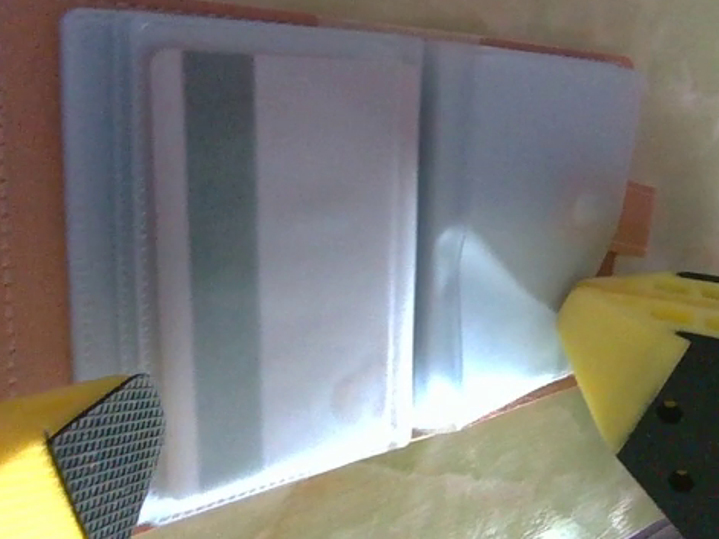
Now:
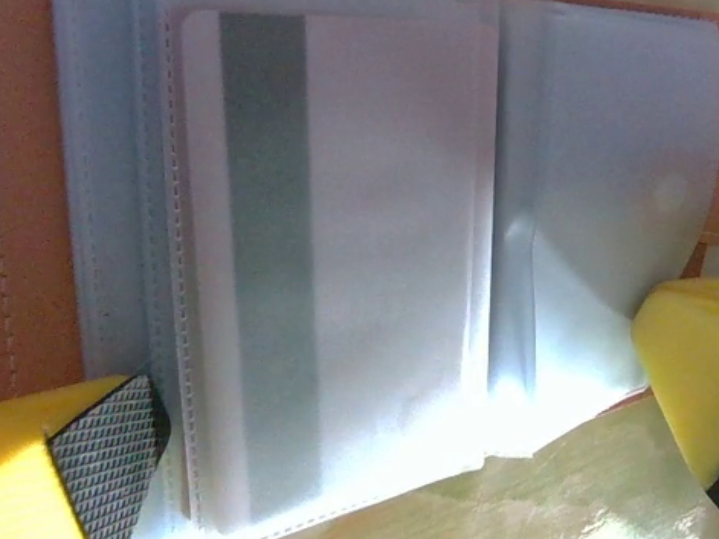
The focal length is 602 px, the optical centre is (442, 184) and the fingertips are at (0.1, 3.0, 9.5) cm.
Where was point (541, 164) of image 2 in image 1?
[468, 183]
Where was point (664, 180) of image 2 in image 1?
[579, 197]
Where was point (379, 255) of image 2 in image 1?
[316, 257]
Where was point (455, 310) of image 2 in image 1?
[383, 302]
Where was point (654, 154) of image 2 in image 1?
[567, 173]
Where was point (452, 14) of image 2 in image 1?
[380, 55]
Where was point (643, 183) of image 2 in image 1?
[561, 199]
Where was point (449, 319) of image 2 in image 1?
[378, 310]
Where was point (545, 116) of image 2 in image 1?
[471, 142]
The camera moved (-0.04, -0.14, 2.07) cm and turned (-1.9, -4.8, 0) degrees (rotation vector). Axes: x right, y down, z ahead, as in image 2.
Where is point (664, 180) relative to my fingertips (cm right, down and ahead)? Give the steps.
In image 1: (579, 197)
Lens distortion: small
Without the rotation = (579, 197) rotated by (1.9, 4.8, 0) degrees = (633, 177)
Disparity in x = 633 − 664 = -31 px
Pixels from centre = 633 − 442 = 191 px
Depth = (focal length × move right − pixels from centre × move ahead) / disparity = (602 × (-0.04) − 191 × 2.07) / (-31) = (-24.08 − 395.37) / (-31) = -419.45 / (-31) = 13.5 cm
Right of the camera = (x − centre x) × depth / focal length = (664 − 442) × 13.5 / 602 = 5.0 cm
Down from the camera = (y − centre y) × depth / focal length = (180 − 184) × 13.5 / 602 = -0.1 cm
Offset = (right, down, depth) − fingertips = (5.0, -0.1, 13.5) − (0.1, 3.0, 9.5) = (4.9, -3.1, 4.0) cm
Would closing now pinch that exact spot? no
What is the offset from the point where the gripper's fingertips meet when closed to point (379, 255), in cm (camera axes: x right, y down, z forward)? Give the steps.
In image 1: (316, 257)
Lens distortion: small
Without the rotation = (316, 257) rotated by (1.9, 4.8, 0) degrees = (368, 236)
Disparity in y = 236 − 255 = -19 px
Pixels from centre = 236 − 184 = 52 px
Depth = (focal length × move down − pixels from centre × move ahead) / disparity = (602 × (-0.14) − 52 × 2.07) / (-19) = (-84.28 − 107.64) / (-19) = -191.92 / (-19) = 10.1 cm
Right of the camera = (x − centre x) × depth / focal length = (379 − 442) × 10.1 / 602 = -1.1 cm
Down from the camera = (y − centre y) × depth / focal length = (255 − 184) × 10.1 / 602 = 1.2 cm
Offset = (right, down, depth) − fingertips = (-1.1, 1.2, 10.1) − (0.1, 3.0, 9.5) = (-1.2, -1.8, 0.6) cm
Would closing now pinch that exact spot? maybe
